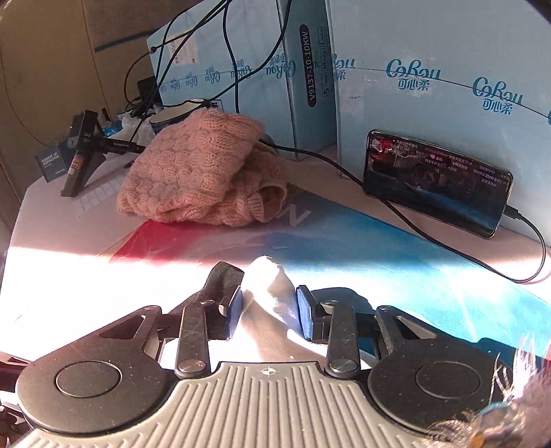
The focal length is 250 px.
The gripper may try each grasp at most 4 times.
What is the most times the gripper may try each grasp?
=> 4 times.
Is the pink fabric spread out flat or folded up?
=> Folded up.
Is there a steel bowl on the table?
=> No, there is no steel bowl in view.
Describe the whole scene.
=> A black gripper reaches over a table with a colourful printed surface, with white cloth at its jaws. Behind it are a folded pink cloth, a glossy black box-shaped device with a cable, and a black stand-like object. Pale blue panels with dark blue print stand at the back, and sunlight falls across the table.
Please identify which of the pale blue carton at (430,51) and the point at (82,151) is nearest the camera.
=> the pale blue carton
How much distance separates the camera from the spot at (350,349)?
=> 6.5 cm
